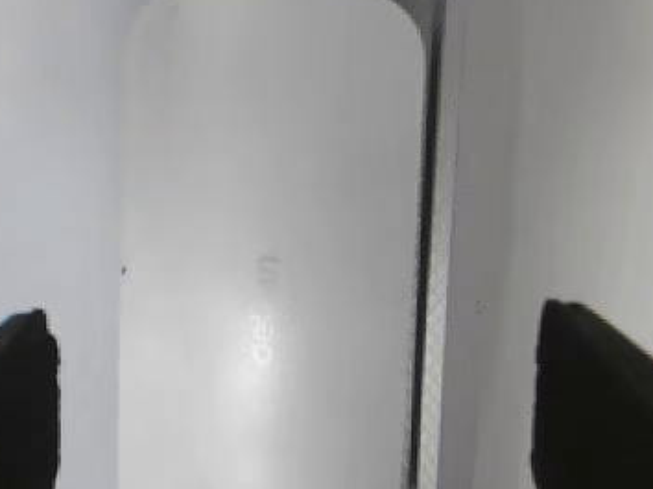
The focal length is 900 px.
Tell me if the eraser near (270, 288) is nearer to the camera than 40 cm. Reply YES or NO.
YES
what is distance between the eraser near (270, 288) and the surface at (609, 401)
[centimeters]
Roughly 11.8 cm.
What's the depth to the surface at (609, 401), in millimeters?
Depth: 98 mm.
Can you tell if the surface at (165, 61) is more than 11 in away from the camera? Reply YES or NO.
NO
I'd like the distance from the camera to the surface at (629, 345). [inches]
Depth: 4.2 in.
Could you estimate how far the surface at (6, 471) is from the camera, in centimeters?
The depth is 10.1 cm.
